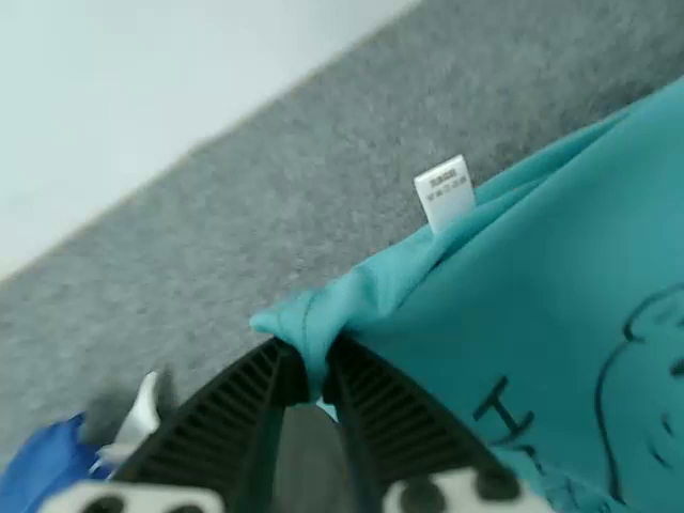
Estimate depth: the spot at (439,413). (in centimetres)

9.6 centimetres

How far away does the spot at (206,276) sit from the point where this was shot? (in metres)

0.335 metres

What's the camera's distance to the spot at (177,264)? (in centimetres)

34.2 centimetres

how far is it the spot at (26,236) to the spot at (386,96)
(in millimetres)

310 millimetres

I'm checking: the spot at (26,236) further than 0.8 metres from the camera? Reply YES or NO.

NO

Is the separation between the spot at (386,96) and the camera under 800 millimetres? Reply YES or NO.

YES

